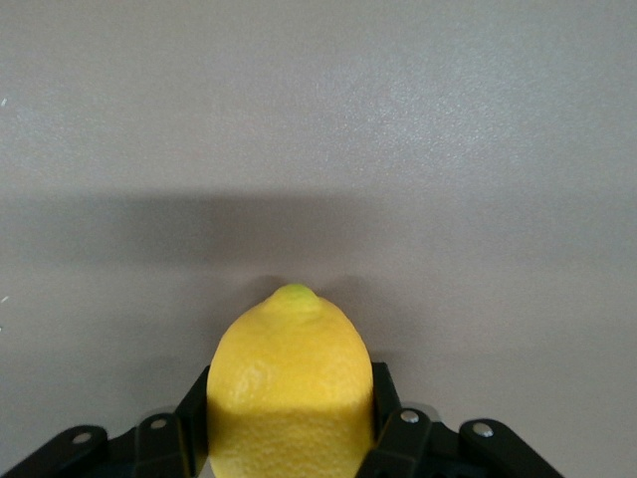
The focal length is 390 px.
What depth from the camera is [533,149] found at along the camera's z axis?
0.15 m

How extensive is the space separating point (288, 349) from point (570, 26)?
0.513 feet

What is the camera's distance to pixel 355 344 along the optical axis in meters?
0.13

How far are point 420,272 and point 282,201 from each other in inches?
2.53

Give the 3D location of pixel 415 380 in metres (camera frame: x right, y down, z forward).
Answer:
(0.042, 0.062, 0.169)

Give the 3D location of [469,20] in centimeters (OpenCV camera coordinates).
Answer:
(5.6, -8.3, 14.4)

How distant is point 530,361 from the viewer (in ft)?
0.55

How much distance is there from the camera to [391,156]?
0.15 metres

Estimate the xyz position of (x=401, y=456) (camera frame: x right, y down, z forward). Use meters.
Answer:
(0.019, 0.051, 0.090)

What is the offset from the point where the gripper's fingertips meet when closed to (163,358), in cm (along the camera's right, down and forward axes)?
(-5.8, -0.8, 0.4)

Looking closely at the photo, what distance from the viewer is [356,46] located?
0.478ft

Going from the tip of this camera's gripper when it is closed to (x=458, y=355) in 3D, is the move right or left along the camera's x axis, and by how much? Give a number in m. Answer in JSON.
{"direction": "right", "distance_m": 0.071}

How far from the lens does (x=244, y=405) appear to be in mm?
114

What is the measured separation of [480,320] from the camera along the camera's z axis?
164 mm

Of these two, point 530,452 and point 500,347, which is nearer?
point 530,452

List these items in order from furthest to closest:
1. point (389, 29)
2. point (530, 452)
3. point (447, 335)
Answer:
point (447, 335) > point (389, 29) > point (530, 452)

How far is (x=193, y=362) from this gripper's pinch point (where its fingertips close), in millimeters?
46

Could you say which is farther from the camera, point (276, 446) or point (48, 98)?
point (48, 98)

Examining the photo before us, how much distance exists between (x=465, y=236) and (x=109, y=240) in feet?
0.48

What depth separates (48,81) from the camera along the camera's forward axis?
0.15 meters

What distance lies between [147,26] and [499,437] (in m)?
0.18

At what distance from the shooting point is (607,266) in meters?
0.16

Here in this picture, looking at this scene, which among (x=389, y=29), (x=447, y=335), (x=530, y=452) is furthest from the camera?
(x=447, y=335)

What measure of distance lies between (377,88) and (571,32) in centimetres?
7.5

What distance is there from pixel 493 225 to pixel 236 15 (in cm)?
13.0

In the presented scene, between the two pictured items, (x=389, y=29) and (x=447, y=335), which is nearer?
(x=389, y=29)

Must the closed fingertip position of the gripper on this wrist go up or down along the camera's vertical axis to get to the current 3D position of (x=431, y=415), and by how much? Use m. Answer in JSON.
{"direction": "down", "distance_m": 0.020}
